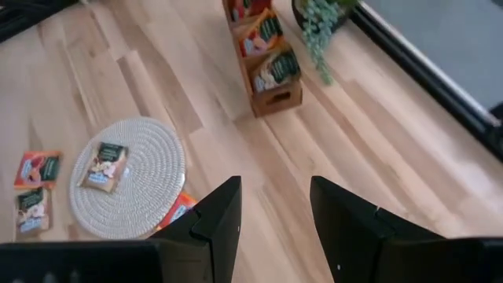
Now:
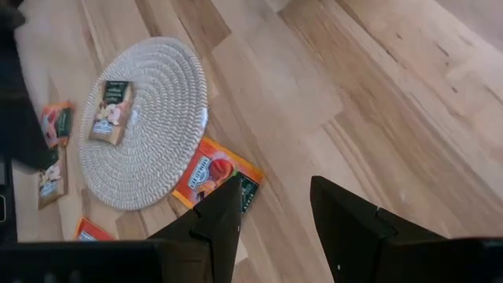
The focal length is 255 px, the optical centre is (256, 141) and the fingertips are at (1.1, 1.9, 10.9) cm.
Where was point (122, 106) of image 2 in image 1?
[117, 164]
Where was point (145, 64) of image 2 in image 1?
[136, 135]
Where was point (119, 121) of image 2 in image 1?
[114, 175]
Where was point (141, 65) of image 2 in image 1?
[132, 135]
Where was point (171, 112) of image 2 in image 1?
[158, 173]
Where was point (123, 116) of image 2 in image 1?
[117, 172]
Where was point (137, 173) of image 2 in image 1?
[128, 214]
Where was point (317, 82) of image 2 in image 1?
[253, 166]
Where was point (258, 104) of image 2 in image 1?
[219, 177]
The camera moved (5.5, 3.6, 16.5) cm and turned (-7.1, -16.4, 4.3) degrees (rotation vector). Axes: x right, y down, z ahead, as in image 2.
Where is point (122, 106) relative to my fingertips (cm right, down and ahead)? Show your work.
Match in image 1: (117, 164)
Lens distortion: small
Corrected for the turn = (117, 164) rotated by (7.1, 16.4, -4.3) degrees = (202, 138)
Parallax in x = 202 - 122 = 80 px
Pixels from centre = 202 - 256 = -54 px
Depth = (focal length * move right - pixels from centre * move ahead) / parallax = (255 * 5.5 - (-54) * 16.5) / 80 = (1402.5 - (-891)) / 80 = 2293.5 / 80 = 28.7 cm
Right of the camera = (x - centre x) * depth / focal length = (122 - 256) * 28.7 / 255 = -15.1 cm
Down from the camera = (y - centre y) * depth / focal length = (106 - 141) * 28.7 / 255 = -3.9 cm
Offset = (right, down, depth) - fingertips = (-15.1, -3.9, 28.7) - (1.1, 1.9, 10.9) = (-16.2, -5.8, 17.8) cm
Between the fingers? no
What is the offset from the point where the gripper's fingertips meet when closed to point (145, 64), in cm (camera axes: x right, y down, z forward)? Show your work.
Match in image 1: (136, 135)
Lens distortion: small
Corrected for the turn = (136, 135) rotated by (7.1, 16.4, -4.3) degrees = (215, 111)
Parallax in x = 215 - 145 = 70 px
Pixels from centre = 215 - 256 = -41 px
Depth = (focal length * move right - pixels from centre * move ahead) / parallax = (255 * 5.5 - (-41) * 16.5) / 70 = (1402.5 - (-676.5)) / 70 = 2079 / 70 = 29.7 cm
Right of the camera ≈ -13.0 cm
Down from the camera ≈ -9.1 cm
Offset = (right, down, depth) - fingertips = (-13.0, -9.1, 29.7) - (1.1, 1.9, 10.9) = (-14.1, -11.0, 18.8) cm
Between the fingers? no
